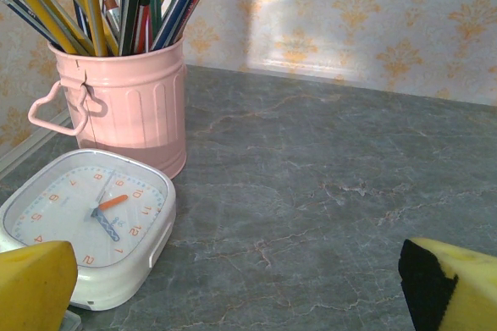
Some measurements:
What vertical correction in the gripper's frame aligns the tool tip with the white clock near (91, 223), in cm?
Down by 6.3 centimetres
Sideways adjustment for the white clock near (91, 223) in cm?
Left by 8.6 centimetres
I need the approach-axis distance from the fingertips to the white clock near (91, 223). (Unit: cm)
Around 8.6 centimetres
